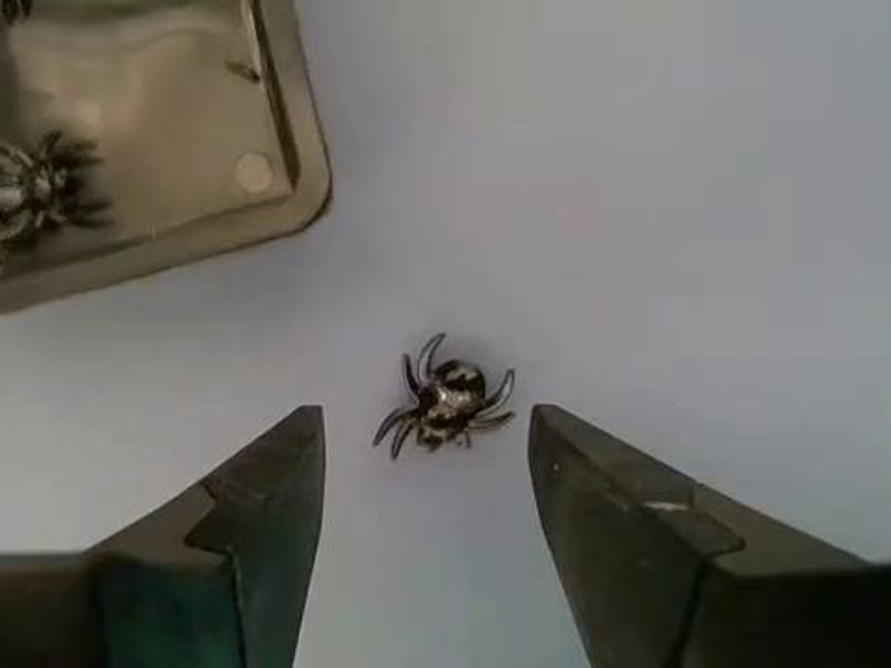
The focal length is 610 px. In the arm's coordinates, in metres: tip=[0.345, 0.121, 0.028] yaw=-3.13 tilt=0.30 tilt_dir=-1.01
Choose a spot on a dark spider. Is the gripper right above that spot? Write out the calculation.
Dark spider: at (446, 398)
Going straight down, the gripper lands at: (443, 400)
Error right in the picture ≈ 0.001 m
Error up in the picture ≈ 0.001 m
Picture right, in the arm's axes = (cos(yaw), sin(yaw)) = (cos(-3.13), sin(-3.13)) = (-1.000, -0.012)
Picture up, in the arm's axes = (-sin(yaw), cos(yaw)) = (0.012, -1.000)
Move = error right × picture right + error up × picture up = 0.001 × (-1.000, -0.012) + 0.001 × (0.012, -1.000) = (-0.001, -0.001) m
Target = tip + move = (0.345, 0.121) + (-0.001, -0.001) = (0.344, 0.120) m
Distance to move = √((-0.001)² + (-0.001)²) = 0.001 m
Lined up (within 0.02 m)? 0.001 < 0.02, so yes
